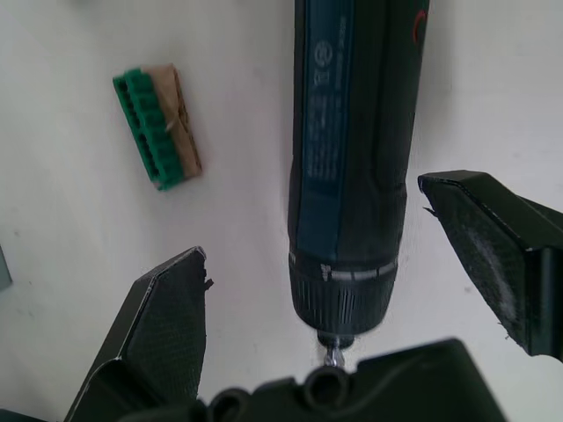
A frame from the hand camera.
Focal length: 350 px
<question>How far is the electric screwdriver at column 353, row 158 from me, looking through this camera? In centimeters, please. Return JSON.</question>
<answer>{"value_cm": 9.9}</answer>
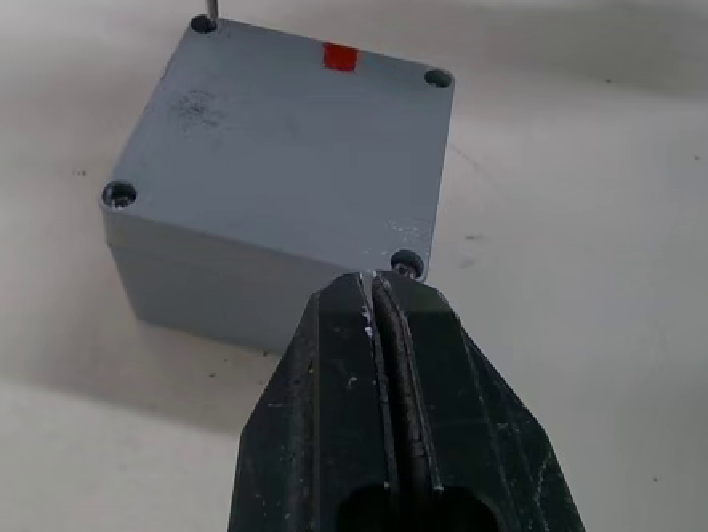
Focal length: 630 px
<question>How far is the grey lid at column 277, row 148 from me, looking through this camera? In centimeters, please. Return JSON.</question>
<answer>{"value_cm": 14.6}</answer>
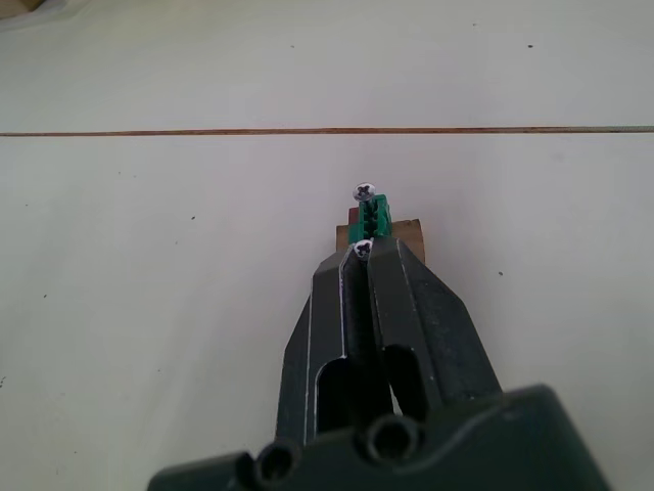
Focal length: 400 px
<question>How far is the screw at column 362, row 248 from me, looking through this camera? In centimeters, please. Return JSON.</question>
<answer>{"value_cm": 9.4}</answer>
